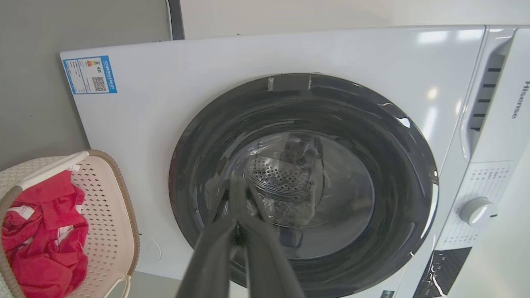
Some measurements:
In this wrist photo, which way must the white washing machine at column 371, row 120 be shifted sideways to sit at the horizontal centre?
Left

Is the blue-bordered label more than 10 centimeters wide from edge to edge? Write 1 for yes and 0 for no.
0

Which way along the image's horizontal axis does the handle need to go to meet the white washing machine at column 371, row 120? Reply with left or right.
Right

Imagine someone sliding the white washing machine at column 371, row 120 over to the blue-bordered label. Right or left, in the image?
Left

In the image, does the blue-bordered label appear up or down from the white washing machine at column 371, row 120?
Up

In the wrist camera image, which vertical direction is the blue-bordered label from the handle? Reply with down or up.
Up

